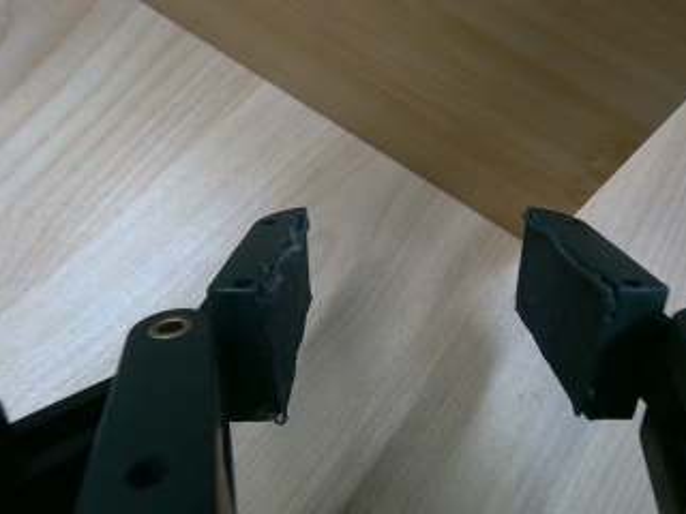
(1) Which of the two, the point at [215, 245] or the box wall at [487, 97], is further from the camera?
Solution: the point at [215, 245]
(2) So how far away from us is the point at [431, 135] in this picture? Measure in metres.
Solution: Maybe 0.116 m.
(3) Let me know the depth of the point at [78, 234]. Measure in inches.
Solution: 4.9 in.
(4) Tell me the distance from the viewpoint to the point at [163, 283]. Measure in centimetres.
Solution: Estimated at 12.0 cm.
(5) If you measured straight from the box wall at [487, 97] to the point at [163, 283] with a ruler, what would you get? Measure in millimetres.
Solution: Best guess: 88 mm.
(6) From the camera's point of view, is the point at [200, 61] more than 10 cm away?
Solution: Yes.
